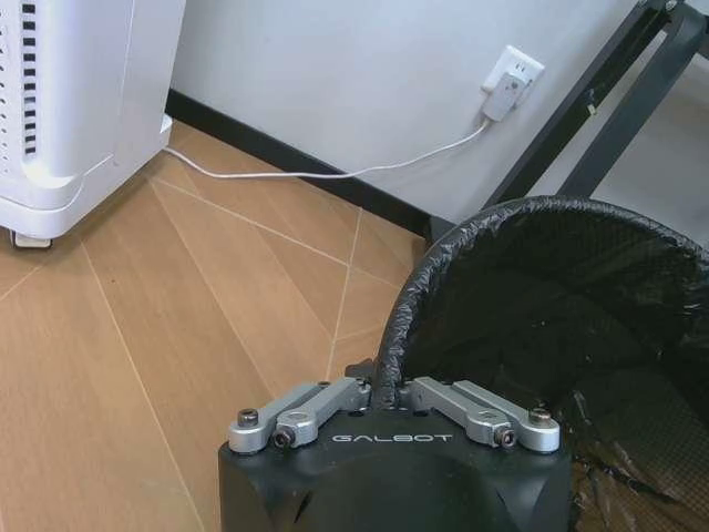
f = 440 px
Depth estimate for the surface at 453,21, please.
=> 0.783 meters
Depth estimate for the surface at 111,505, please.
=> 0.407 meters
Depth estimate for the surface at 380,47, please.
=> 0.823 meters
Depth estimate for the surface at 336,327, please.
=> 0.712 meters
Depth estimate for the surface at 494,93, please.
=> 0.823 meters
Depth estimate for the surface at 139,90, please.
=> 0.564 meters
